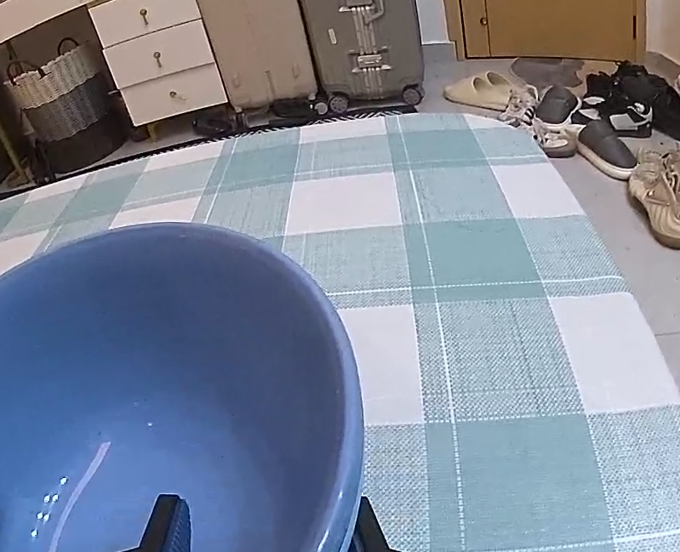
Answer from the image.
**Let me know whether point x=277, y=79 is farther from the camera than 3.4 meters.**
No

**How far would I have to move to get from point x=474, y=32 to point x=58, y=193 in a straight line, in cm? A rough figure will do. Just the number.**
198

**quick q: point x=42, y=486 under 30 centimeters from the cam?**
Yes

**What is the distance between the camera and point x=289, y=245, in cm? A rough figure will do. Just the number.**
33

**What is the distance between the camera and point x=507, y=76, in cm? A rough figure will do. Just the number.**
186

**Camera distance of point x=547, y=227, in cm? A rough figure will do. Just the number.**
32

